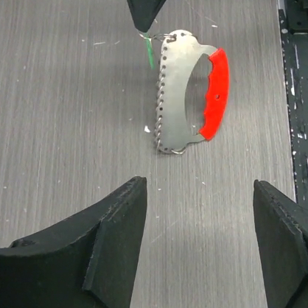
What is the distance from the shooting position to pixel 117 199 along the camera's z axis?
119mm

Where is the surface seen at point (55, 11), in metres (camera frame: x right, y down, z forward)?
(-0.147, -0.217, 0.505)

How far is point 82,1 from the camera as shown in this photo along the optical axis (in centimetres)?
50.3

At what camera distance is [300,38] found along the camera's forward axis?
1.415ft

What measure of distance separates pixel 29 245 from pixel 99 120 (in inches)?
14.91

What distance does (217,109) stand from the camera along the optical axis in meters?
0.388

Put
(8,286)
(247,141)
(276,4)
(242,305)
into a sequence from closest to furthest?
(8,286)
(242,305)
(247,141)
(276,4)

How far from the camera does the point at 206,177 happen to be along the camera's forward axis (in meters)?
0.405

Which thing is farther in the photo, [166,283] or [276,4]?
[276,4]

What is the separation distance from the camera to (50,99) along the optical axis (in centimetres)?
46.8

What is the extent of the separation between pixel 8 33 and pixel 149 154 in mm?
290

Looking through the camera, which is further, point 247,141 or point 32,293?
point 247,141

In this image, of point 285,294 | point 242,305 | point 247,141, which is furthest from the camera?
point 247,141

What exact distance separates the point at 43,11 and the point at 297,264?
53.7 centimetres

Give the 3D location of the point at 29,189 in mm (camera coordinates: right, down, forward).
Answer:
(-157, 46, 439)

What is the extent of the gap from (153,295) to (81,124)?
0.239 m

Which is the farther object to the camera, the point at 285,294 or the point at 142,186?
the point at 142,186

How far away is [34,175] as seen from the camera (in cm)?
44.3

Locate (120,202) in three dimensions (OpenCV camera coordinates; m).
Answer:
(-0.011, 0.017, 0.114)

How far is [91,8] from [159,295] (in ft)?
1.369

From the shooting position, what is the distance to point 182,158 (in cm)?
41.7

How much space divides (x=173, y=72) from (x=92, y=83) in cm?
15.6

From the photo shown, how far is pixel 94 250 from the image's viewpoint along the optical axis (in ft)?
0.270
